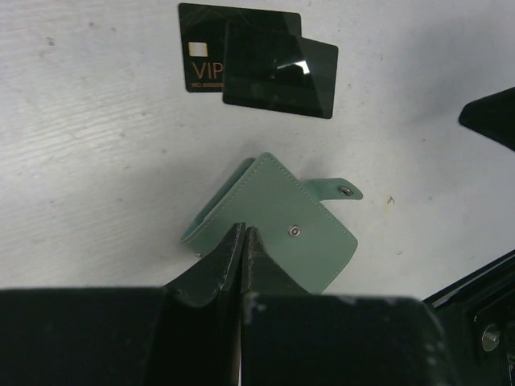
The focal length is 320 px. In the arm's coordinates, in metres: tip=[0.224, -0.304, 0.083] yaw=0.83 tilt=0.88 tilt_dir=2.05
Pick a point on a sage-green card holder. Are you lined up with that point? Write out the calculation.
Sage-green card holder: pixel (306, 240)
Going straight down, the gripper lands at: (219, 219)
Gap right in the picture ≈ 0.063 m
Gap up in the picture ≈ -0.018 m
Picture right, in the arm's axes = (cos(yaw), sin(yaw)) = (cos(0.83), sin(0.83)) = (0.675, 0.738)
Picture up, in the arm's axes = (-sin(yaw), cos(yaw)) = (-0.738, 0.675)
Move = gap right × picture right + gap up × picture up = 0.063 × (0.675, 0.738) + (-0.018) × (-0.738, 0.675) = (0.056, 0.034) m
Goal = tip + move = (0.224, -0.304) + (0.056, 0.034) = (0.280, -0.270) m
Distance to move = √(0.056² + 0.034²) = 0.066 m
Lined up (within 0.02 m)? 0.066 ≥ 0.02, so no
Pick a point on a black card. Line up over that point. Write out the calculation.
Black card: pixel (278, 71)
Going straight down, the gripper lands at: (219, 219)
Gap right in the picture ≈ 0.048 m
Gap up in the picture ≈ 0.098 m
Picture right, in the arm's axes = (cos(yaw), sin(yaw)) = (cos(0.83), sin(0.83)) = (0.675, 0.738)
Picture up, in the arm's axes = (-sin(yaw), cos(yaw)) = (-0.738, 0.675)
Move = gap right × picture right + gap up × picture up = 0.048 × (0.675, 0.738) + 0.098 × (-0.738, 0.675) = (-0.040, 0.102) m
Goal = tip + move = (0.224, -0.304) + (-0.040, 0.102) = (0.184, -0.202) m
Distance to move = √((-0.040)² + 0.102²) = 0.110 m
Lined up before moving (within 0.02 m)? 0.110 ≥ 0.02, so no
